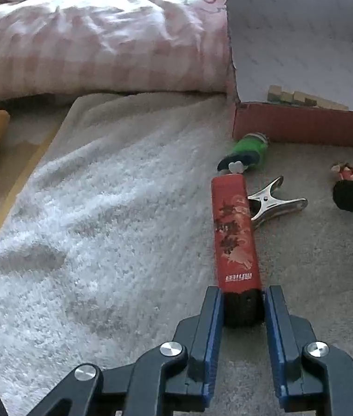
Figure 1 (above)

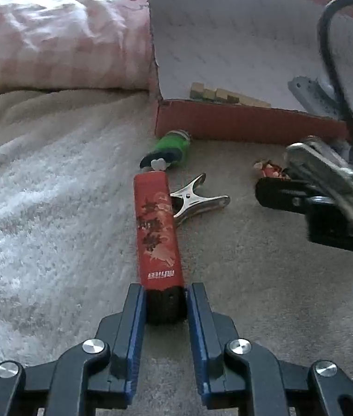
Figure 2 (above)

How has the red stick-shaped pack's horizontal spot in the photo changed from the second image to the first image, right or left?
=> Right.
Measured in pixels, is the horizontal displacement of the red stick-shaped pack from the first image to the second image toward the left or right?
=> Left.
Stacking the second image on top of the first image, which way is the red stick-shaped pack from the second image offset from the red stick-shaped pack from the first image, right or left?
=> Left.
